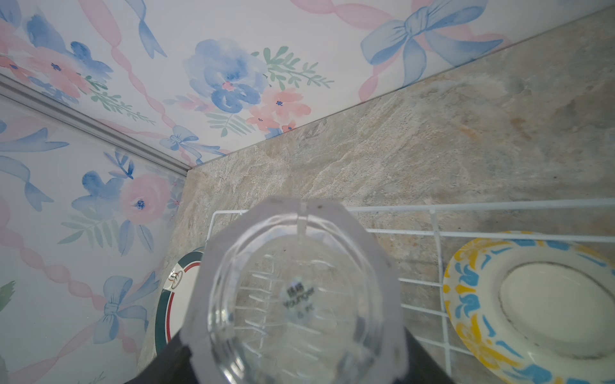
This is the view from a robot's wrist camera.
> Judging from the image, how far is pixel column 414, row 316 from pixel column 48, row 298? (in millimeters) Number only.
689
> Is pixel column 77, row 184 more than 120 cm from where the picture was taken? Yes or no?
No
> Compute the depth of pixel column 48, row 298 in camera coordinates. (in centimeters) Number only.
45.5
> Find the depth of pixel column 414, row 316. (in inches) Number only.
9.5
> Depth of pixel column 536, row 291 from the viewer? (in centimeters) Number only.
14.6
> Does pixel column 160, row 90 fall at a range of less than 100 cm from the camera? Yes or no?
Yes
